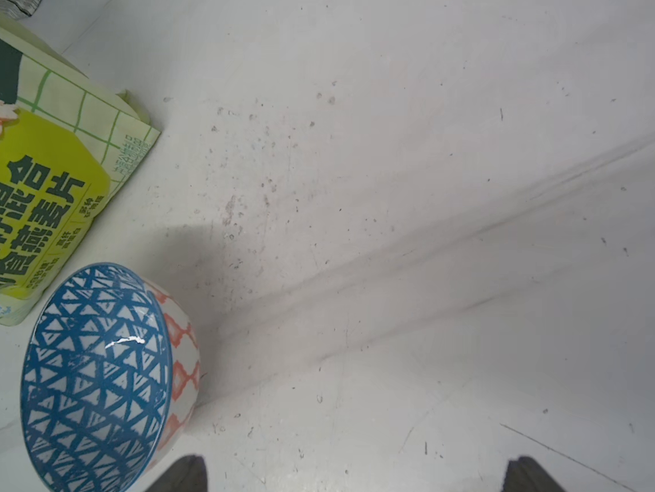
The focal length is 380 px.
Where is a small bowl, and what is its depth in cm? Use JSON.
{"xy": [110, 387], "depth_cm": 24.5}
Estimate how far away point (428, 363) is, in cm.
19.8
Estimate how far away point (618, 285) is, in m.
0.174
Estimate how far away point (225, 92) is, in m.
0.283
